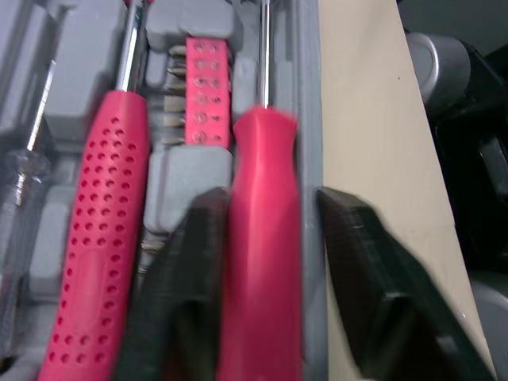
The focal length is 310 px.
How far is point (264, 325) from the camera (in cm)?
8.0
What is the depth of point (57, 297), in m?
0.096
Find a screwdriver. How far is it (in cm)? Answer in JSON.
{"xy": [87, 332], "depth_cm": 8.3}
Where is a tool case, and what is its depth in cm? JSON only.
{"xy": [92, 27], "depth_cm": 11.5}
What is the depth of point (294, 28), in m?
0.116
